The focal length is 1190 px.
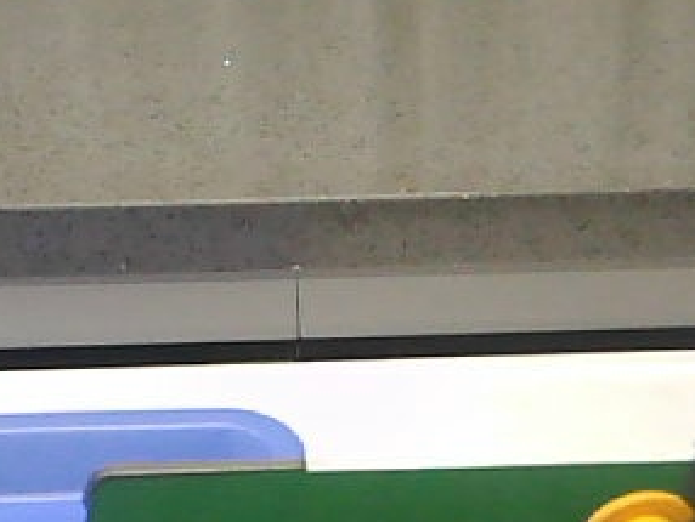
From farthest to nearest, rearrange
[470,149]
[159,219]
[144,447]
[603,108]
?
1. [603,108]
2. [470,149]
3. [159,219]
4. [144,447]

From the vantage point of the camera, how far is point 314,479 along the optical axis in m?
0.425

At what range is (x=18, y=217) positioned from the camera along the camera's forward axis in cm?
56.5

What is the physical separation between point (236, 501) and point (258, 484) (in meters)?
0.011

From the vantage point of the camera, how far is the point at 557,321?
2.004 feet

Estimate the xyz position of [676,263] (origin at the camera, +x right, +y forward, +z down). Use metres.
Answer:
(0.161, 0.592, 0.001)

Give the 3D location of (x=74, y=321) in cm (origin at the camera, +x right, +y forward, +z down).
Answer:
(-13.9, 60.2, 3.1)

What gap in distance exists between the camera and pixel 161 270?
0.585 metres

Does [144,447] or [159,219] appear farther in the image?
[159,219]

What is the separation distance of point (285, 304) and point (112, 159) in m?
0.117

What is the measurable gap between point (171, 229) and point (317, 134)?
4.22 inches

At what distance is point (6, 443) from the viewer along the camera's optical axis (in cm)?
51.0

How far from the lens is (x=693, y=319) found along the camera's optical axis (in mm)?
611

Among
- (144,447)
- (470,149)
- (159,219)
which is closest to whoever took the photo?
(144,447)

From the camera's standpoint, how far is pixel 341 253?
0.583 meters

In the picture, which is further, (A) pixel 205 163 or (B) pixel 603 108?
(B) pixel 603 108

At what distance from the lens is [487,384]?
595 millimetres

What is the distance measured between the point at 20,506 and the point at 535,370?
0.260 m

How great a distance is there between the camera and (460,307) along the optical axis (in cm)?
60.5

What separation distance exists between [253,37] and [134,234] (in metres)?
0.248

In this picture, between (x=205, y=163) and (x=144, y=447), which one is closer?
(x=144, y=447)

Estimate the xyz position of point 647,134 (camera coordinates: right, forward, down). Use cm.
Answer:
(15.4, 62.3, -6.5)
